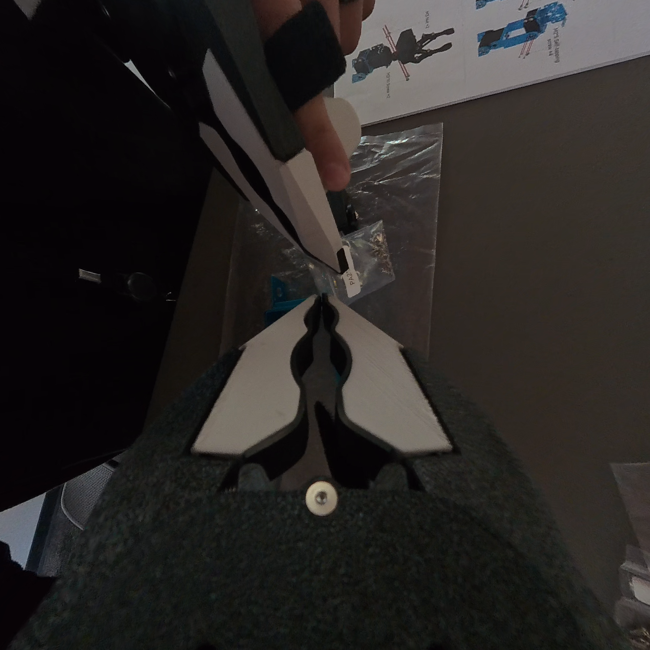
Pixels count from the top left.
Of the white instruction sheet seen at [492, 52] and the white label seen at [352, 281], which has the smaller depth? The white label
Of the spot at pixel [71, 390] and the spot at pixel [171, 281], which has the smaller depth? The spot at pixel [71, 390]
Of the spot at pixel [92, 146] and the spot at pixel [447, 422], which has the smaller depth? The spot at pixel [447, 422]
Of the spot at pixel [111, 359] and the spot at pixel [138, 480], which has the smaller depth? The spot at pixel [138, 480]
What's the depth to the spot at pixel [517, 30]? 19.2 centimetres
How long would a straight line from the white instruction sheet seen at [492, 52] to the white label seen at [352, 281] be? 20.2 centimetres
